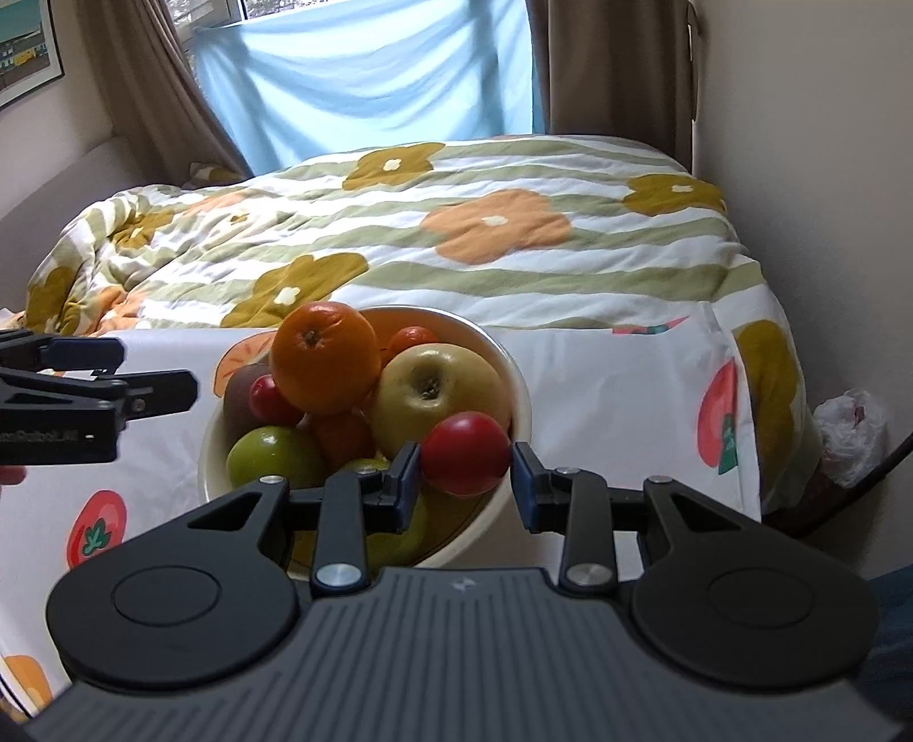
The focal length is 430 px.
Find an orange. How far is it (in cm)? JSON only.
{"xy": [324, 357], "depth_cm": 19.5}
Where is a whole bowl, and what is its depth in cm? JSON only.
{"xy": [457, 524], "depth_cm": 18.9}
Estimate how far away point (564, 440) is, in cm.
24.1
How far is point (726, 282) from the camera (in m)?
0.559
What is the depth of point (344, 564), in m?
0.061
